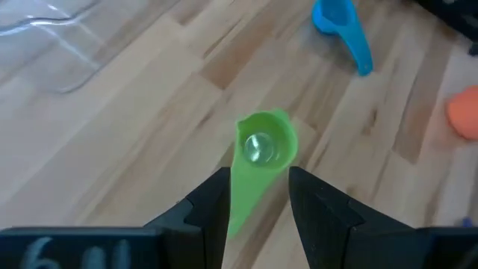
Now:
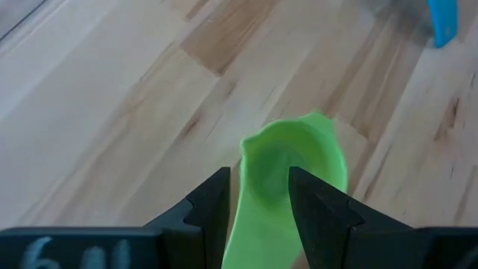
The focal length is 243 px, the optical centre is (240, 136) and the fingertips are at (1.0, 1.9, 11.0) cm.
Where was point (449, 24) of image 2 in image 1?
[367, 61]
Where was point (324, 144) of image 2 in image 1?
[285, 130]
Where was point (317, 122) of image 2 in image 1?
[281, 115]
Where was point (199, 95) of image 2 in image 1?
[210, 101]
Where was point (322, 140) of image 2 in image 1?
[284, 127]
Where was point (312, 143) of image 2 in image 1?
[278, 128]
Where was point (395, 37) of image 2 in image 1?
[333, 69]
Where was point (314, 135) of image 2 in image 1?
[278, 122]
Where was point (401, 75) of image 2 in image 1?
[338, 92]
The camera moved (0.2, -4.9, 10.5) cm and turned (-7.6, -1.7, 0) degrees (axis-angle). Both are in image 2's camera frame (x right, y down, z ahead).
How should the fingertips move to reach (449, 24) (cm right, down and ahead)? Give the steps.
Same point in image 1: (367, 61)
Lens distortion: small
Without the rotation = (367, 61) rotated by (7.6, 1.7, 0) degrees = (383, 22)
Shift in x = 383 - 449 = -66 px
Pixels from centre = 383 - 240 = 143 px
Depth = (focal length × move right - pixels from centre × move ahead) / shift = (243 × 0.2 - 143 × 10.5) / (-66) = (48.6 - 1501.5) / (-66) = -1452.9 / (-66) = 22.0 cm
Right of the camera ≈ 19.2 cm
Down from the camera ≈ -10.3 cm
Offset = (right, down, depth) - fingertips = (19.2, -10.3, 22.0) - (1.0, 1.9, 11.0) = (18.2, -12.2, 11.0) cm
Between the fingers? no
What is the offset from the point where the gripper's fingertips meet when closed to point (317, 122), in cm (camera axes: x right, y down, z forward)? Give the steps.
Same point in image 1: (281, 115)
Lens distortion: small
Without the rotation = (281, 115) rotated by (7.6, 1.7, 0) degrees = (289, 82)
Shift in y = 82 - 122 = -40 px
Pixels from centre = 82 - 136 = -54 px
Depth = (focal length × move down - pixels from centre × move ahead) / shift = (243 × (-4.9) - (-54) × 10.5) / (-40) = (-1190.7 - (-567)) / (-40) = -623.7 / (-40) = 15.6 cm
Right of the camera = (x - centre x) × depth / focal length = (317 - 240) × 15.6 / 243 = 4.9 cm
Down from the camera = (y - centre y) × depth / focal length = (122 - 136) × 15.6 / 243 = -0.9 cm
Offset = (right, down, depth) - fingertips = (4.9, -0.9, 15.6) - (1.0, 1.9, 11.0) = (3.9, -2.8, 4.6) cm
Between the fingers? no
